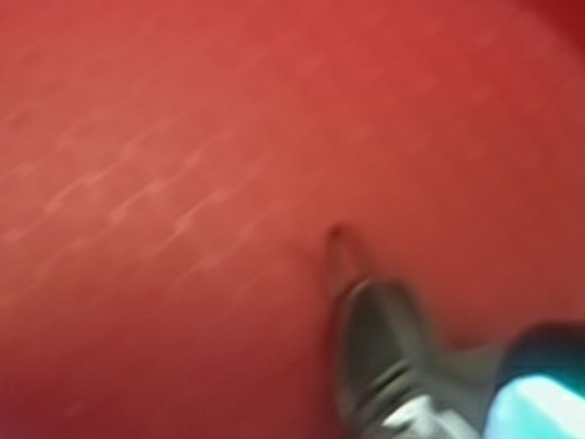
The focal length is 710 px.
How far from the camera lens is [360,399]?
4.96 inches

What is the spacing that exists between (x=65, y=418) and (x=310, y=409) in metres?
0.043

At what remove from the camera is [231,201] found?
12.7 centimetres

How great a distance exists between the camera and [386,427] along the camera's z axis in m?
0.124

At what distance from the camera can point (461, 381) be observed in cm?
13.0

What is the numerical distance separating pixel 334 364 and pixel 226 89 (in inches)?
2.10

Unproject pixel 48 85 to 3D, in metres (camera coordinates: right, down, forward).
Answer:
(-0.043, -0.024, 0.122)

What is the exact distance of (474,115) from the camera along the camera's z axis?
5.44 inches

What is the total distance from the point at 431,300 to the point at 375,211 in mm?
19

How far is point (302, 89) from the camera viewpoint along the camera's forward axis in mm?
131

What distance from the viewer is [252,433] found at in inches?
4.93

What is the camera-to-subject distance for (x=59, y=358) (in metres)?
0.119

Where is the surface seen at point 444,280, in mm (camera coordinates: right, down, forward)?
(28, 11, 135)

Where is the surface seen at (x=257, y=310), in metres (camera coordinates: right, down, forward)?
(-0.006, 0.016, 0.127)

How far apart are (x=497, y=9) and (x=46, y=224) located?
0.314 ft

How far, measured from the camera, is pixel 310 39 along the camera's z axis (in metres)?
0.132
